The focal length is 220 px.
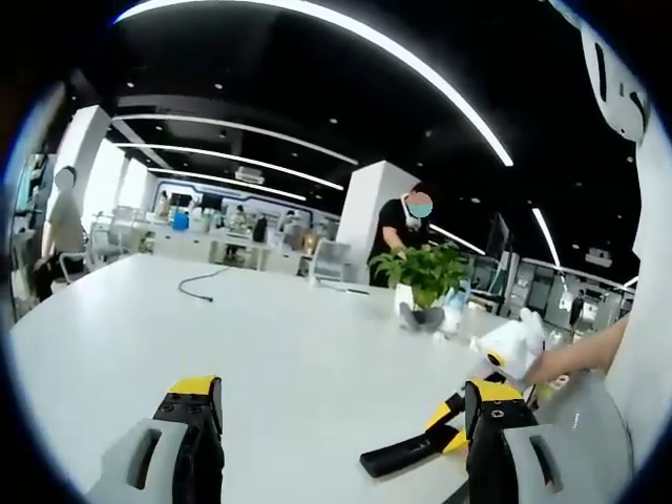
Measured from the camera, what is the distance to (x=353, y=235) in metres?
3.250

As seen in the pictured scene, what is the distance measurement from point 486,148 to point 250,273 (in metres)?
2.871

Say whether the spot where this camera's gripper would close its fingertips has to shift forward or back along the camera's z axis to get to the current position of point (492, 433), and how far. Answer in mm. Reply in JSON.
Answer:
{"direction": "back", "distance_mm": 72}

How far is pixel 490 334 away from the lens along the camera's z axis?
0.722ft

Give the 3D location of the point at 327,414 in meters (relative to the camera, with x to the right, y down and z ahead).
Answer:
(-0.030, 0.193, 0.261)

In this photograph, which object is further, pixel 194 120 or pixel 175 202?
pixel 175 202

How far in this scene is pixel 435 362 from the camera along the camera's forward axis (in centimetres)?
49.0

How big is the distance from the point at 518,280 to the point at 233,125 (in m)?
7.436

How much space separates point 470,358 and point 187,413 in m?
0.662

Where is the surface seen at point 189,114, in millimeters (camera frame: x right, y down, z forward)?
(-2353, -2342, 2000)

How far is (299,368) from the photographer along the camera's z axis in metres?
0.362

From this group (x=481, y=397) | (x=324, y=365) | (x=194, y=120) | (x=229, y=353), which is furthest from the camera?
(x=194, y=120)

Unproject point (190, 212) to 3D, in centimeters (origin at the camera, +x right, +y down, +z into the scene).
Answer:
(-223.4, -85.8, 248.0)

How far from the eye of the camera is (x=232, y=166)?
421.3 centimetres

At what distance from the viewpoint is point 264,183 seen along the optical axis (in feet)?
15.628

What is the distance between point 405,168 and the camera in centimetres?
326.0

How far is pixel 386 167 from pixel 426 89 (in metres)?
1.500

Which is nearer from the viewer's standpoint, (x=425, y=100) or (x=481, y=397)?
(x=481, y=397)

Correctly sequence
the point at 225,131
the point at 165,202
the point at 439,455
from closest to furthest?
the point at 439,455
the point at 225,131
the point at 165,202

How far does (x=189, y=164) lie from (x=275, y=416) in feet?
18.711

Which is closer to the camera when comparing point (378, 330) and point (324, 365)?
point (324, 365)

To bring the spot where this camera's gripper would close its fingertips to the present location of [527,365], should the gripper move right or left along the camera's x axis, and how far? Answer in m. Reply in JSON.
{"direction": "right", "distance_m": 0.207}

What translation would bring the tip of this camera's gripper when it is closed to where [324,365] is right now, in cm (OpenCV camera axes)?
(-4.2, 12.3, 26.6)

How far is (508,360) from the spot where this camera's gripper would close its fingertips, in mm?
198

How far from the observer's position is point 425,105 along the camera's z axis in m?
1.746

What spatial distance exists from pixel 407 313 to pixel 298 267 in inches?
87.34

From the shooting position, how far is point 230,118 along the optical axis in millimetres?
2316
